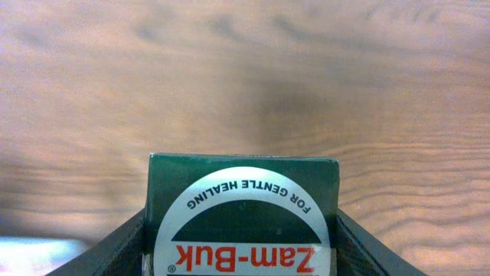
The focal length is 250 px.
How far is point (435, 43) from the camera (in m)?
0.32
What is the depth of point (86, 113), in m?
0.27
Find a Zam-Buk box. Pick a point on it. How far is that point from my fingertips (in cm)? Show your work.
Where the fingertips would meet: at (242, 228), depth ≈ 9.5 cm
Zam-Buk box: at (240, 215), depth ≈ 7.4 cm
Forward = object depth − fingertip depth = 7.4 − 9.5 = -2.1 cm
Right of the fingertips ≈ 0.0 cm
Down from the fingertips ≈ -1.1 cm
Total distance = √(forward² + right² + down²) = √((-2.1)² + 0.0² + (-1.1)²) = 2.4 cm
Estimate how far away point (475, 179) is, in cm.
26.8
